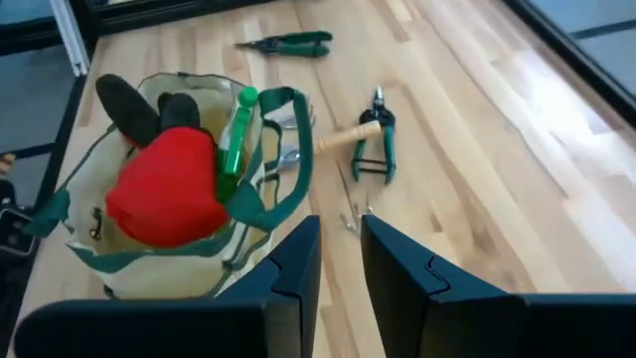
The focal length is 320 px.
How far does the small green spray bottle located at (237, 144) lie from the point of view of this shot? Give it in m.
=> 0.265m
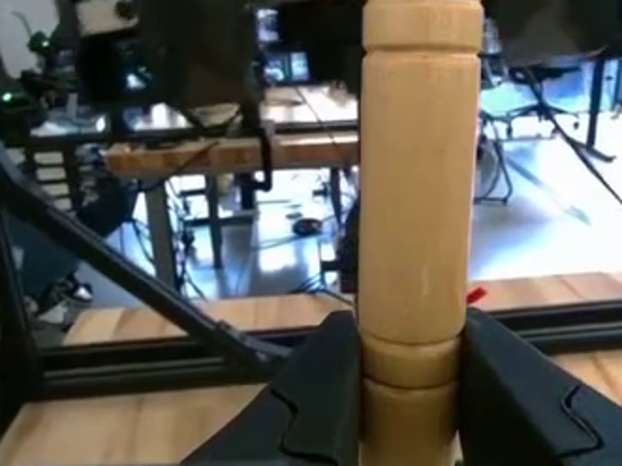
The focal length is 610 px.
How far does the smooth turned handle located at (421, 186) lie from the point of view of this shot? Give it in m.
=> 0.083m
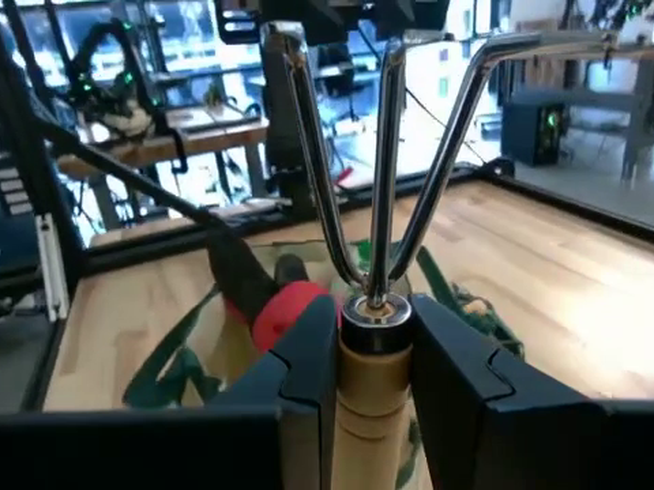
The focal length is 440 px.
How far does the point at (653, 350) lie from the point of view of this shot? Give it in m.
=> 0.394m
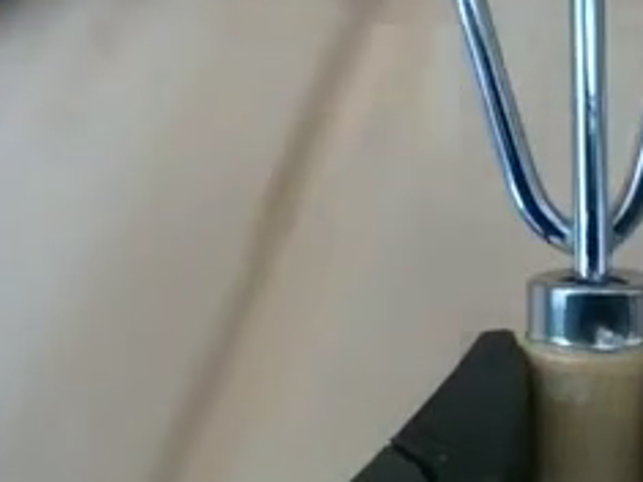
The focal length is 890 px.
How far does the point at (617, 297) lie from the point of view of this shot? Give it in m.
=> 0.087m
